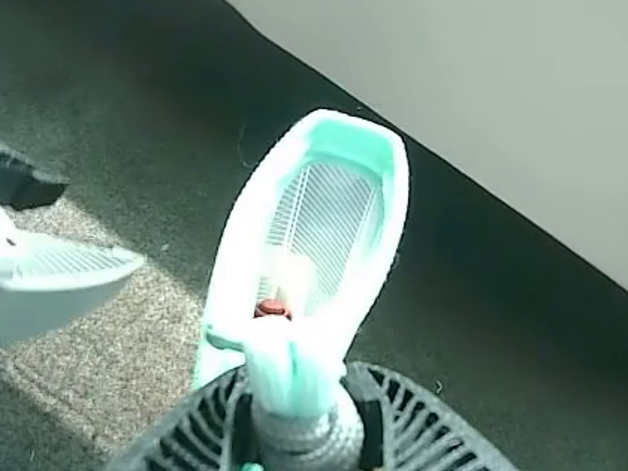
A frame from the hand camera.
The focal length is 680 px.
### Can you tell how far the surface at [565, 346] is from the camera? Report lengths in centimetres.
45.0 centimetres.

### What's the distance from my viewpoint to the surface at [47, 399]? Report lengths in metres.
0.355 metres.

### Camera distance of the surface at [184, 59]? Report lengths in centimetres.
52.8 centimetres.

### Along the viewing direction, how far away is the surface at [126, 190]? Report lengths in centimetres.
44.8 centimetres.

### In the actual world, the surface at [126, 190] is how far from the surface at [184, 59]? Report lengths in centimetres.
13.5 centimetres.

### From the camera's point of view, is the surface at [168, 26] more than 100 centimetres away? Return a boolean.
False

